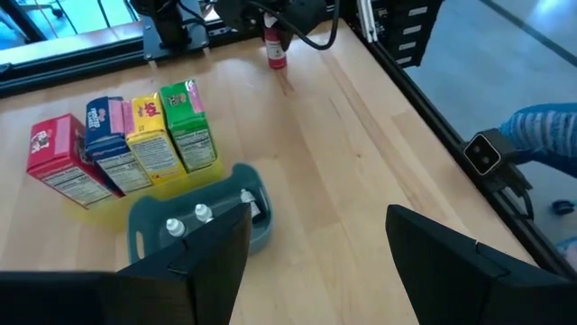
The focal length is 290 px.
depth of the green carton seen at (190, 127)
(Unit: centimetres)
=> I'd estimate 31.5 centimetres.
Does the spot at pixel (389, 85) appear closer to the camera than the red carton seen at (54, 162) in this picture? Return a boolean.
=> false
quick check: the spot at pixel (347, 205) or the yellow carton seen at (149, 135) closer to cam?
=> The yellow carton seen at (149, 135) is in front.
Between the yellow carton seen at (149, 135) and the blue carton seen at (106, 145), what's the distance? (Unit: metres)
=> Looks like 0.043 metres.
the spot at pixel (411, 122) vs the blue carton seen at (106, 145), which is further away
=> The spot at pixel (411, 122) is farther.
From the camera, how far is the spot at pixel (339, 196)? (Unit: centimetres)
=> Estimated at 39.0 centimetres.
